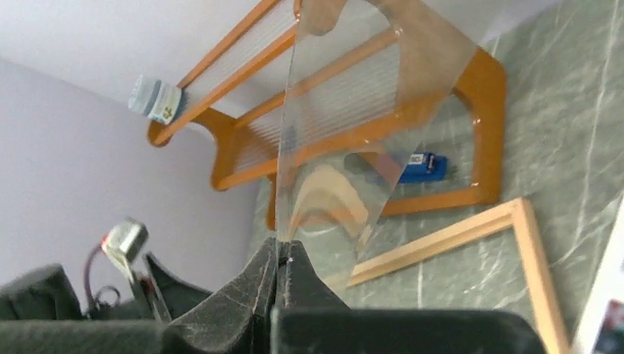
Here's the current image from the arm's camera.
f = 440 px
The spot at pixel (255, 115) sits deeper in the scene than the spot at pixel (590, 230), by 376mm.
The spot at pixel (261, 235) sits deeper in the scene than the spot at pixel (149, 30), by 281mm.
The depth of the spot at pixel (99, 142) is 885mm.
The real-world distance between the spot at pixel (590, 230) and the spot at pixel (255, 115) is approximately 553mm.
The spot at pixel (26, 262) appears at a camera distance of 756mm.
